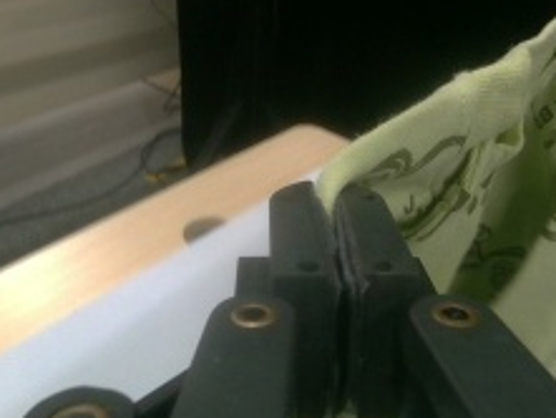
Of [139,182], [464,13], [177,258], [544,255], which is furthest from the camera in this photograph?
[139,182]

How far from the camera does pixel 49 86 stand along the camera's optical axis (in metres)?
1.492

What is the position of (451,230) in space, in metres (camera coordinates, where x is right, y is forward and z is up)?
(0.051, 0.161, -0.006)

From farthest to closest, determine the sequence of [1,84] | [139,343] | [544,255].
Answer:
[1,84]
[139,343]
[544,255]

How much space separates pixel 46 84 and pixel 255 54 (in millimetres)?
583

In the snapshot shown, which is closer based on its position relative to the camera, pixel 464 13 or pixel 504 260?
pixel 504 260

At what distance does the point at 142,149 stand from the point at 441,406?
1.865 m

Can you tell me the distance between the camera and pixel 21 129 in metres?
1.890

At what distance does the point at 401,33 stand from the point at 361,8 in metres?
0.120

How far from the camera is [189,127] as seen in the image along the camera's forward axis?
1518 mm

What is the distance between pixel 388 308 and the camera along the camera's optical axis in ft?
0.259

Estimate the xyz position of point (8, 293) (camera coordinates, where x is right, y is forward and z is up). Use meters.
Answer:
(-0.217, 0.437, -0.068)

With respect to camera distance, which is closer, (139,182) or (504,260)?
(504,260)

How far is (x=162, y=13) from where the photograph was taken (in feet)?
5.502

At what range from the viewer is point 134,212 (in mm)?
533

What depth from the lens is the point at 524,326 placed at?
193mm

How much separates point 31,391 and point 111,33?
141.7 centimetres

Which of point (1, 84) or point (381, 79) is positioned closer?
point (381, 79)

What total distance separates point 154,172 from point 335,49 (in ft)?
2.432

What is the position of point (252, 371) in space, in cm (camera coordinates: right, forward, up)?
(-0.3, 6.1, -1.8)

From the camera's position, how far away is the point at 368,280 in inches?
3.08

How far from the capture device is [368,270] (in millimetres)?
79

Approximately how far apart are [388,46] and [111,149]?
104.1 cm
